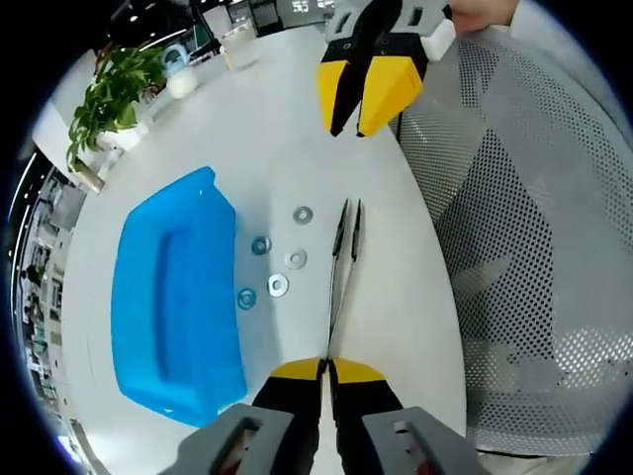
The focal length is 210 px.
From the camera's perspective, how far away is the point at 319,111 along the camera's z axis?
0.210 meters

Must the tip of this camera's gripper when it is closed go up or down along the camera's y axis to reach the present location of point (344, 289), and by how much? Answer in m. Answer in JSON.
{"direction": "up", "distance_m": 0.037}

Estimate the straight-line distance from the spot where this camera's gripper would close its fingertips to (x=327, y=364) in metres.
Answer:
0.011

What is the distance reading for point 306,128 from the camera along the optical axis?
20.1 cm

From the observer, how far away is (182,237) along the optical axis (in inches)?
6.78

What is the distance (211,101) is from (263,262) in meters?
0.416

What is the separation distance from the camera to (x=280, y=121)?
21.4 centimetres

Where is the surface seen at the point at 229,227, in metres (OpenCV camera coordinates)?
(-0.084, -0.025, 0.160)

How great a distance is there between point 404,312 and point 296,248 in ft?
0.291

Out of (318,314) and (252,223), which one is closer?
(318,314)

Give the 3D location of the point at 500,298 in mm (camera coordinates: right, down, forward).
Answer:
(123, 29, 110)

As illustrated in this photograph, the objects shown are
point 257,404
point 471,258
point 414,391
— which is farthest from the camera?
point 471,258

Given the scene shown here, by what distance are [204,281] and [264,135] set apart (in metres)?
0.185

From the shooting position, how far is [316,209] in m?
0.162

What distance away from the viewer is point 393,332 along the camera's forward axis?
0.412ft

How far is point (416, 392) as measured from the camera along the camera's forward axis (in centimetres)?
10.9

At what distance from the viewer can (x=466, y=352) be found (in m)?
0.123

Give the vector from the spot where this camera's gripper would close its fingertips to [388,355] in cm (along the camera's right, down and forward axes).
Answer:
(3.4, 0.5, 0.5)

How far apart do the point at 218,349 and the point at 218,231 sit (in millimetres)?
86

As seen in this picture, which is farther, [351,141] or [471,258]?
[351,141]

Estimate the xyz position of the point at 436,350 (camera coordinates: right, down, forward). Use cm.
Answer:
(7.1, 6.3, 11.7)

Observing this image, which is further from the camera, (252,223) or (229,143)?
(229,143)

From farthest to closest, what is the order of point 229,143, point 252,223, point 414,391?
point 229,143, point 252,223, point 414,391

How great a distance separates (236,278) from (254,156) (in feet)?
0.435

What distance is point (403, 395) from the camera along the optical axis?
11.0cm

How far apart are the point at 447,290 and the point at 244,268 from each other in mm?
152

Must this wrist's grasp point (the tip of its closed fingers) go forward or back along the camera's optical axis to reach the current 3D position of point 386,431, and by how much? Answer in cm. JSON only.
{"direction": "back", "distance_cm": 7.0}
